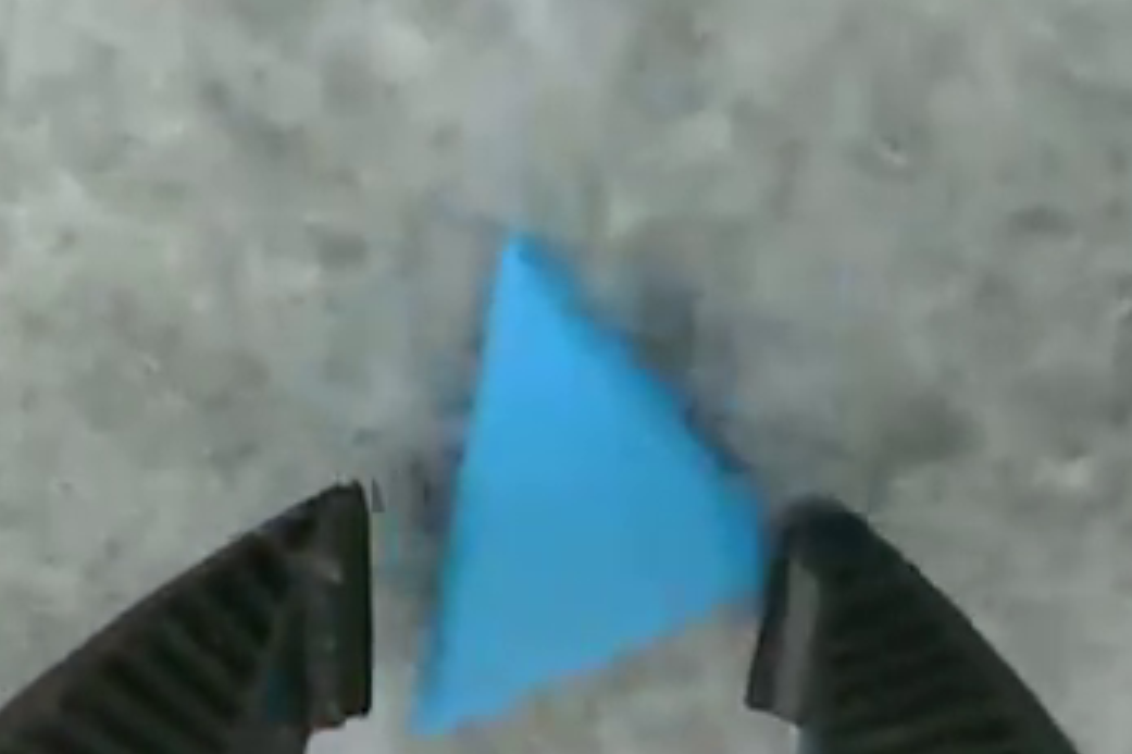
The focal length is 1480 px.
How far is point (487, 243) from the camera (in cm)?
12.3
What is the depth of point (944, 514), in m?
0.130
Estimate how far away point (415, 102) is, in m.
0.119
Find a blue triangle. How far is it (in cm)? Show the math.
Position in the image: (605, 530)
Edge pixels: (459, 483), (761, 539)
Apparent size = sqrt((761 - 459)^2 + (539 - 483)^2) = 307 px
Actual size: about 2.7 cm
Depth = focal length * actual size / apparent size = 1480 * 2.7 / 307 = 13.0 cm
